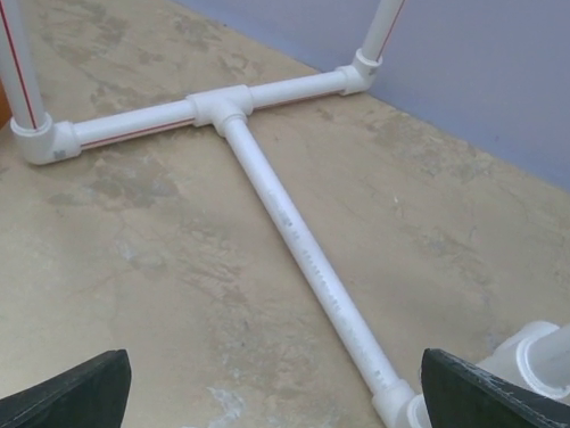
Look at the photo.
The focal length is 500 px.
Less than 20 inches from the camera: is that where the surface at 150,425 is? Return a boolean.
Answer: true
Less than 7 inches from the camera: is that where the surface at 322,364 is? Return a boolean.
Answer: false
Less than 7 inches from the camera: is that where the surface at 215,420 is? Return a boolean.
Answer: false
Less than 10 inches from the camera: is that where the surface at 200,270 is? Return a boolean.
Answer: false
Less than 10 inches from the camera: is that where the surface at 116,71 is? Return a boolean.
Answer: false
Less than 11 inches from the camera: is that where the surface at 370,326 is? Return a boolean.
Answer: false
